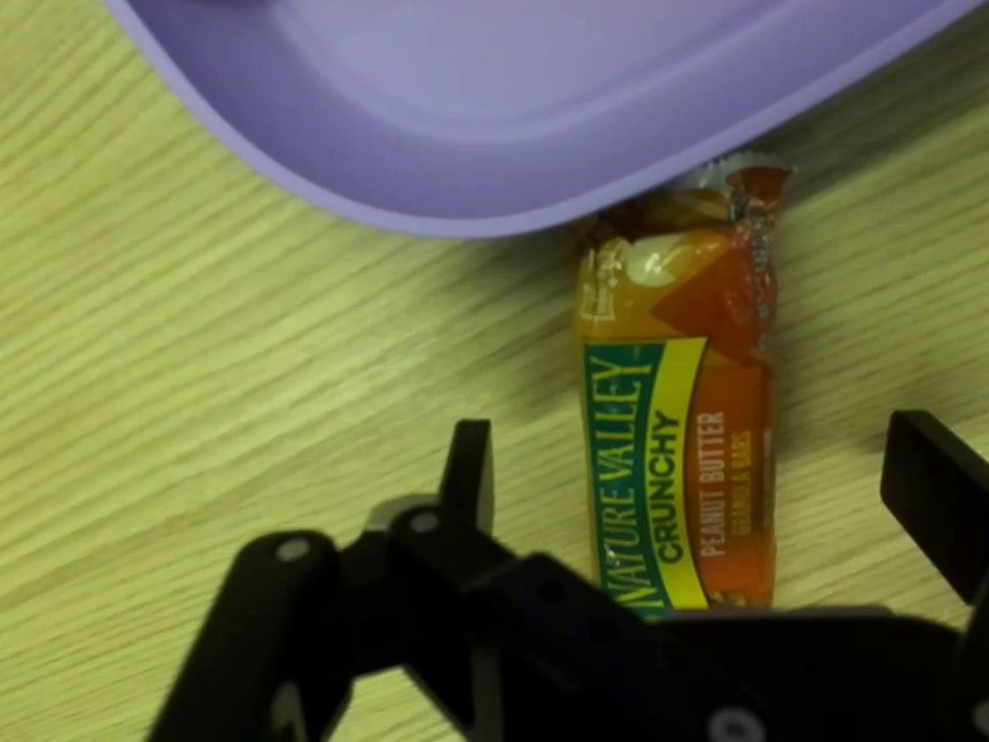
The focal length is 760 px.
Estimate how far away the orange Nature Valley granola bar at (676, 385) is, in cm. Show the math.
Real size ≈ 3.9 cm
Edge pixels: (582, 383), (772, 389)
Apparent size = √((772 − 582)² + (389 − 383)²) = 190 px
Depth = focal length × real size ÷ apparent size = 760 × 3.9 ÷ 190 = 15.6 cm
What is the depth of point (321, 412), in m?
0.192
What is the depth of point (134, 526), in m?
0.210
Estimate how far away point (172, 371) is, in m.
0.193
